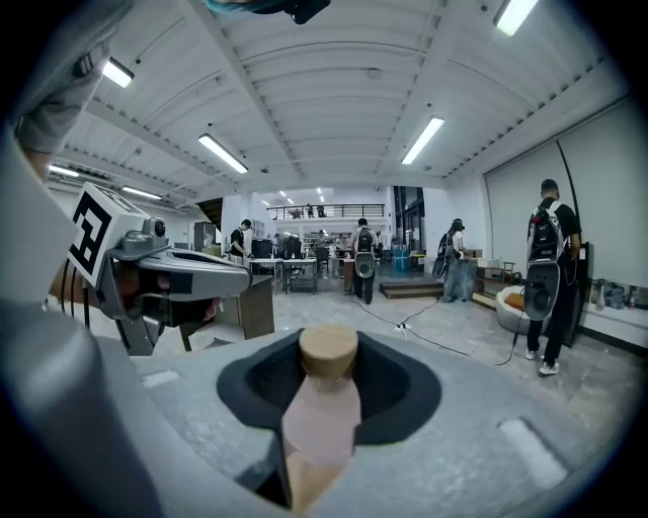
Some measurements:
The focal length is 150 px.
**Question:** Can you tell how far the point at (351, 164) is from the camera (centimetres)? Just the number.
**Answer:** 324.8

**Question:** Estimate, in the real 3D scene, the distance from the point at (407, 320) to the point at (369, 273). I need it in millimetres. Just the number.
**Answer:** 1138

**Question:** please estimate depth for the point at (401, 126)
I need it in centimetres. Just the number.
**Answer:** 187.9

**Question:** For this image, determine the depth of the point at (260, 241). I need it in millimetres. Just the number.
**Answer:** 4157

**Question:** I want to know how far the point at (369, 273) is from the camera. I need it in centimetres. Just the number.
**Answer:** 290.5

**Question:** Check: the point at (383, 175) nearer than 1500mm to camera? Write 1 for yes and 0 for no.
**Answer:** 0

